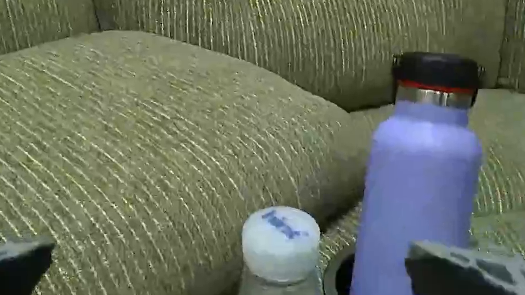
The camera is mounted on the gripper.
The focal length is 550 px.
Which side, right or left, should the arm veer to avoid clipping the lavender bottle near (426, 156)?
left

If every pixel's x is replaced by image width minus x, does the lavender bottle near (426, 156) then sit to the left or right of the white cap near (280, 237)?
left

